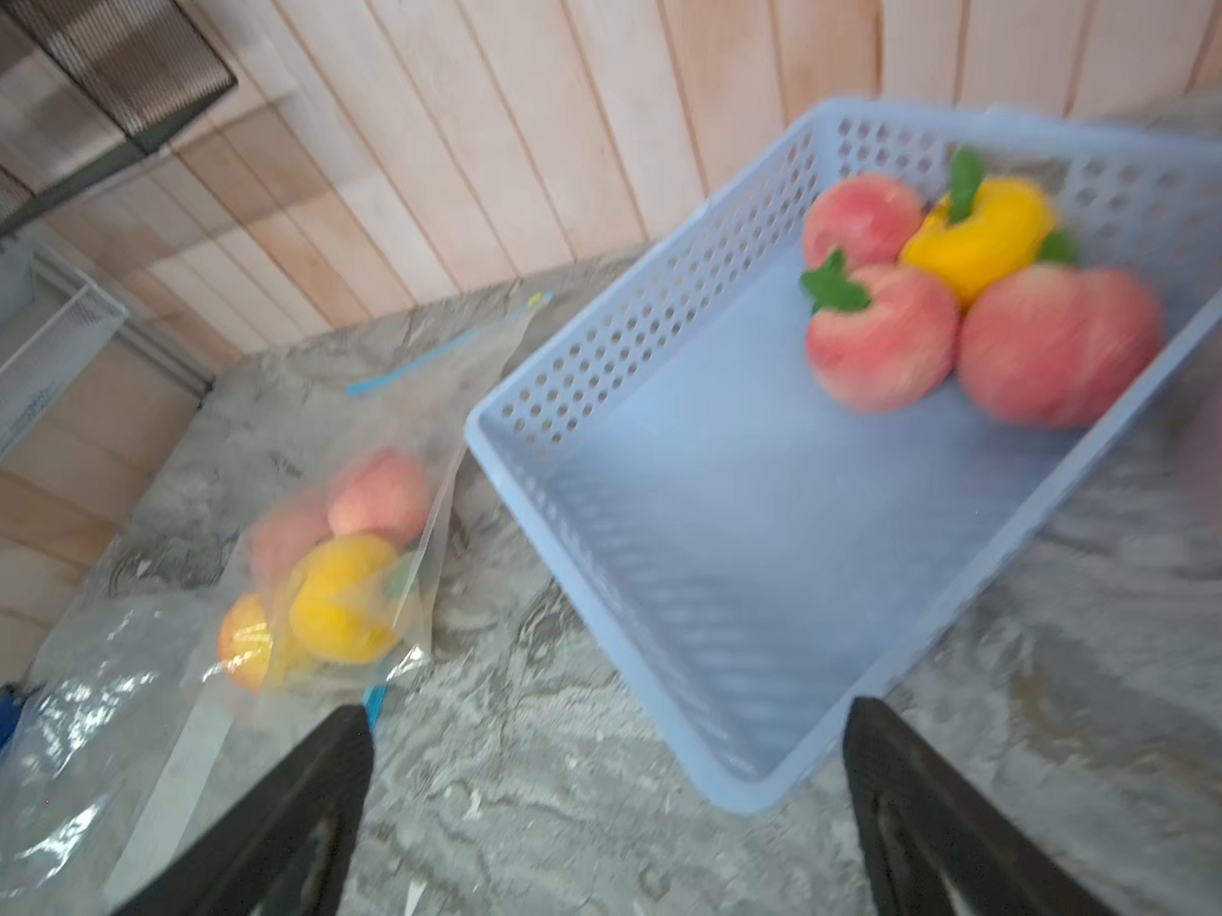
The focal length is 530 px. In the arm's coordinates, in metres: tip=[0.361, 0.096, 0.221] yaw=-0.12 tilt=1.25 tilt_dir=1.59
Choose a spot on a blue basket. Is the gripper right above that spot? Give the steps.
Blue basket: pixel (767, 539)
Going straight down, the gripper lands at: (787, 876)
Offset right in the picture ≈ 0.023 m, after correcting for the viewing angle (in raw pixels, the point is left of the landing spot)
Offset up in the picture ≈ 0.141 m
Picture right, in the arm's axes = (cos(yaw), sin(yaw)) = (cos(-0.12), sin(-0.12)) = (0.993, -0.120)
Picture up, in the arm's axes = (-sin(yaw), cos(yaw)) = (0.120, 0.993)
Move = offset right × picture right + offset up × picture up = 0.023 × (0.993, -0.120) + 0.141 × (0.120, 0.993) = (0.040, 0.137) m
Goal = tip + move = (0.361, 0.096) + (0.040, 0.137) = (0.401, 0.233) m
Length of the move = √(0.040² + 0.137²) = 0.143 m
Lined up (within 0.02 m)? 0.143 ≥ 0.02, so no
